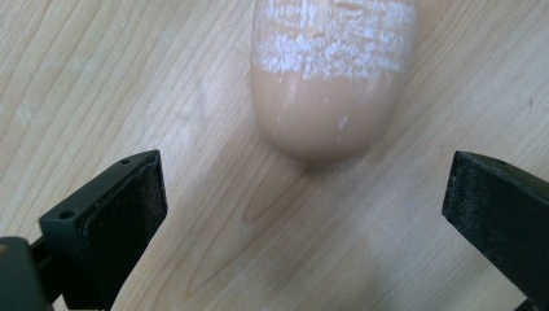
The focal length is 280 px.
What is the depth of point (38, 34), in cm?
12.5
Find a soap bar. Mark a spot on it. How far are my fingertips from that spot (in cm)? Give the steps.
Where the fingertips would meet: pixel (299, 160), depth ≈ 11.2 cm
Soap bar: pixel (332, 46), depth ≈ 9.1 cm
Ahead = object depth − fingertip depth = 9.1 − 11.2 = -2.1 cm
Right of the fingertips ≈ 0.9 cm
Down from the fingertips ≈ -3.8 cm
Straight-line distance = √(ahead² + right² + down²) = √((-2.1)² + 0.9² + (-3.8)²) = 4.4 cm
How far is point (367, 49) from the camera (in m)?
0.091
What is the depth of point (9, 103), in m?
0.132
